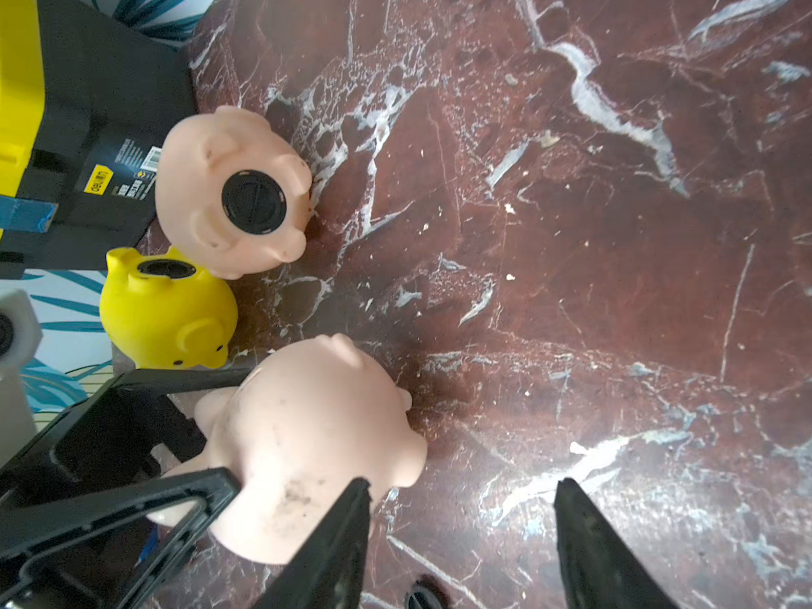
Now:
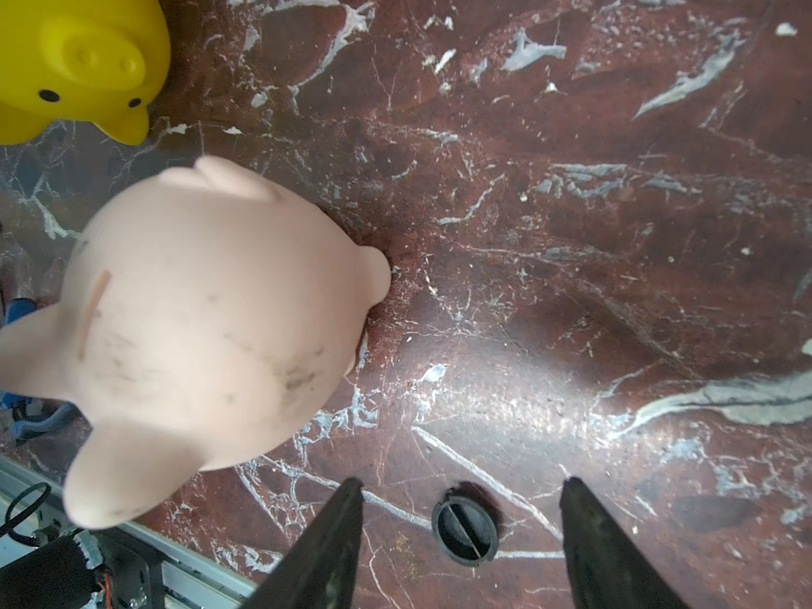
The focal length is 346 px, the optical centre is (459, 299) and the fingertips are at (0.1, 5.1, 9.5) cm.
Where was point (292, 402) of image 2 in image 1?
[287, 513]
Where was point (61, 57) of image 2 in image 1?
[183, 344]
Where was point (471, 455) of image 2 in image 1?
[423, 553]
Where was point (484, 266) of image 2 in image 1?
[407, 418]
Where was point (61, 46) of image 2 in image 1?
[184, 339]
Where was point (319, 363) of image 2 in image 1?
[318, 491]
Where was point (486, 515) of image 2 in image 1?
[437, 600]
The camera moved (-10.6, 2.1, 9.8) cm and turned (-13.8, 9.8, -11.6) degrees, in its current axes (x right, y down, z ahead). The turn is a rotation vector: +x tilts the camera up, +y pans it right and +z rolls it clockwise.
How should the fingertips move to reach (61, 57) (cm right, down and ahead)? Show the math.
Same point in image 1: (183, 344)
Lens distortion: small, but non-square pixels can throw off triangulation
Depth ≈ 16.6 cm
Right of the camera ≈ -19.2 cm
Down from the camera ≈ -10.8 cm
From the fingertips = (right, down, depth) − fingertips = (-19.2, -10.8, 16.6) − (0.1, 5.1, 9.5) = (-19.3, -15.9, 7.1) cm
Between the fingers? no
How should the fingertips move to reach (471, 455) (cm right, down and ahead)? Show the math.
Same point in image 1: (423, 553)
Lens distortion: small
Without the rotation = (423, 553) rotated by (13.8, -9.8, 11.6) degrees = (332, 434)
Disparity in x = 332 − 471 = -139 px
Pixels from centre = 332 − 459 = -127 px
Depth = (focal length × move right − pixels from centre × move ahead) ÷ disparity = (346 × (-10.6) − (-127) × 9.8) ÷ (-139) = (-3667.6 − (-1244.6)) ÷ (-139) = -2423 ÷ (-139) = 17.4 cm
Right of the camera ≈ 0.6 cm
Down from the camera ≈ 7.4 cm
From the fingertips = (right, down, depth) − fingertips = (0.6, 7.4, 17.4) − (0.1, 5.1, 9.5) = (0.5, 2.3, 7.9) cm
Between the fingers? no
